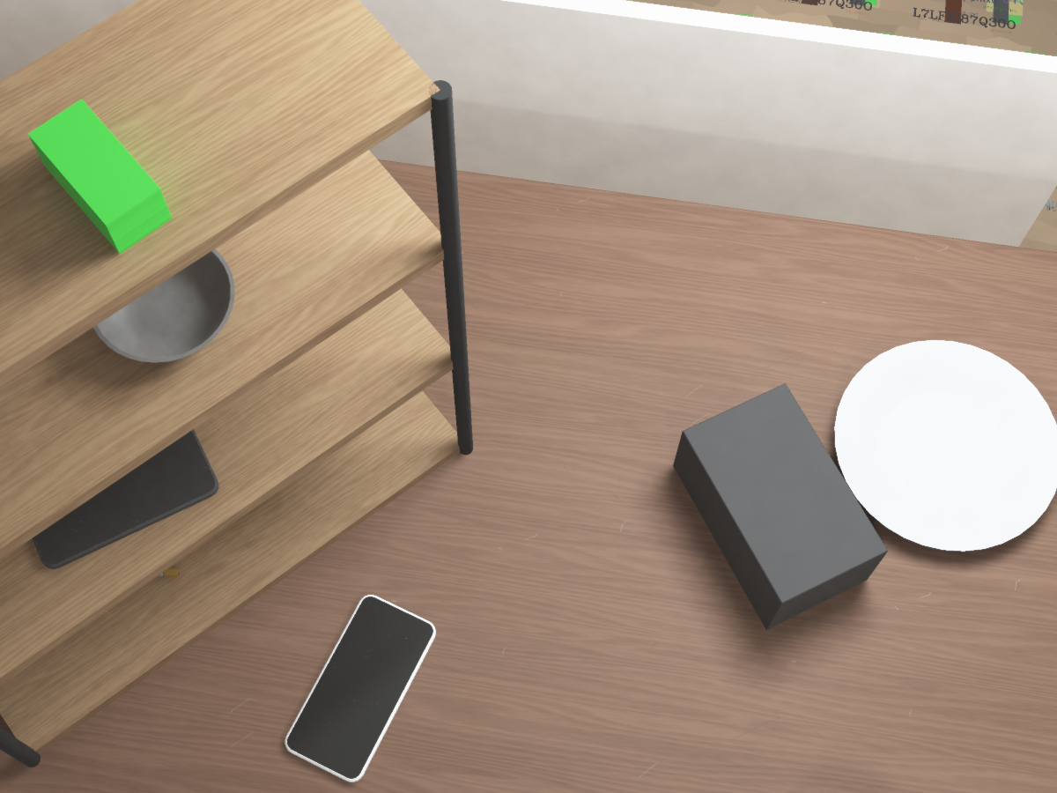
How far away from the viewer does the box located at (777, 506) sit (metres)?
1.39 m
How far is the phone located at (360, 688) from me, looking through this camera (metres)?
1.40 m
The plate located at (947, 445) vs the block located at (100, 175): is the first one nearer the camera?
no
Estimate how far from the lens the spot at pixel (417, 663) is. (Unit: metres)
1.41 m
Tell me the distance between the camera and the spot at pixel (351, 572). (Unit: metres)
1.46 m
